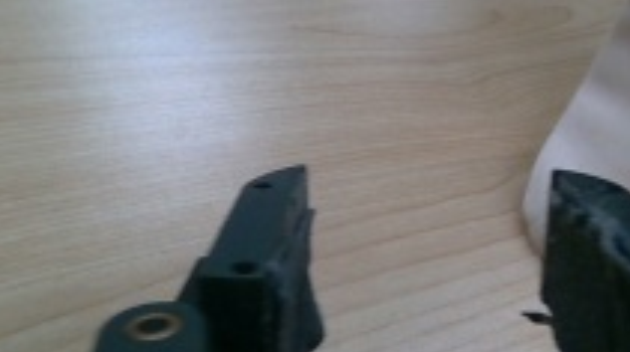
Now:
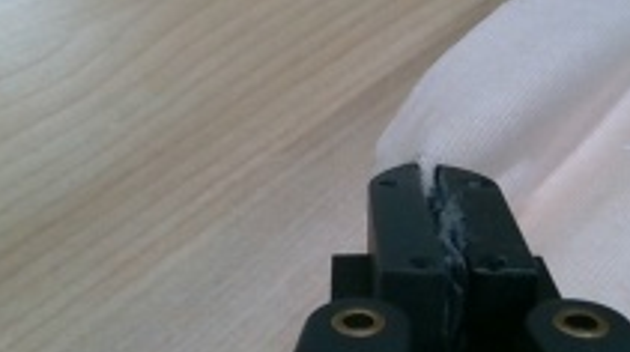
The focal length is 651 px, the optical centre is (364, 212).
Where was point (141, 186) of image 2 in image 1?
hidden
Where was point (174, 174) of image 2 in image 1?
hidden
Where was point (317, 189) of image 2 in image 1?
out of view
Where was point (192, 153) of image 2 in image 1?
out of view
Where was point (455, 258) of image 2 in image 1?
on the gripper
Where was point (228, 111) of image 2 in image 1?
out of view
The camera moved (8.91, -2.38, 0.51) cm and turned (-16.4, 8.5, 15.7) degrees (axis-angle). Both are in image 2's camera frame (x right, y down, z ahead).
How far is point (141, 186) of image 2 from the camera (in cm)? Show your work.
Same point in image 1: hidden, so can't triangulate
Estimated depth ≈ 16.4 cm
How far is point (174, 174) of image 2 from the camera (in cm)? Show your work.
Same point in image 1: hidden, so can't triangulate
Estimated depth ≈ 16.7 cm
